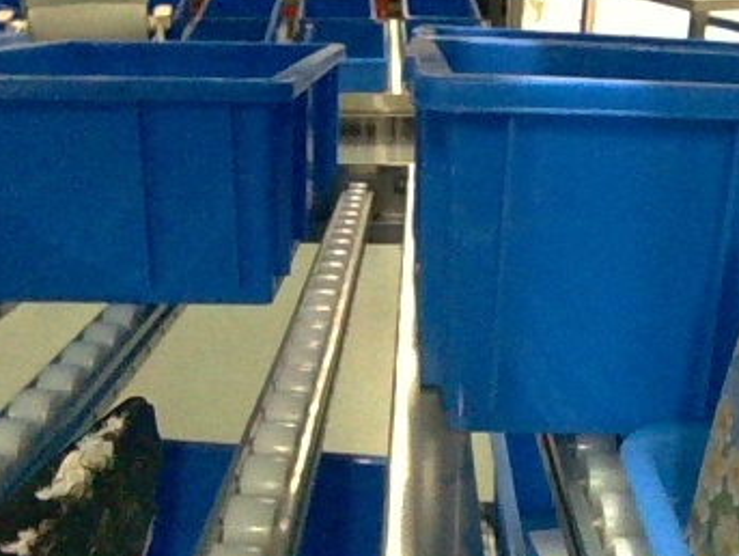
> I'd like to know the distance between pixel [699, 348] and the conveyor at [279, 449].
224 millimetres
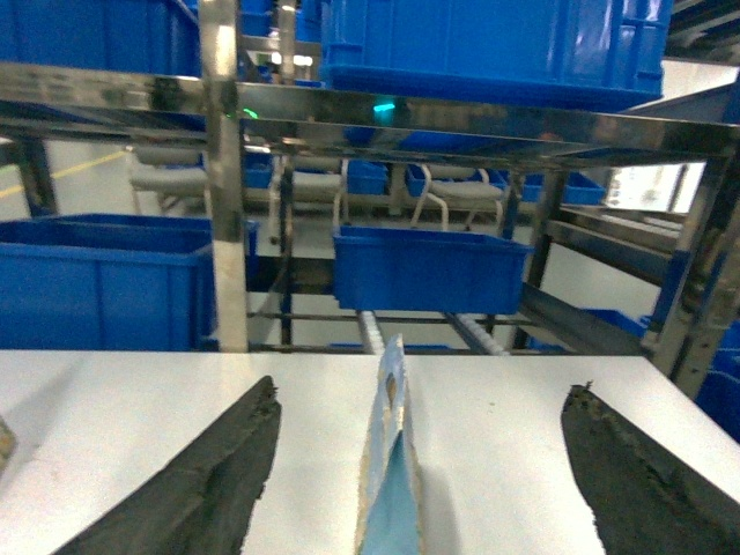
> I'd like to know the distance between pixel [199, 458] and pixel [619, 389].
690 millimetres
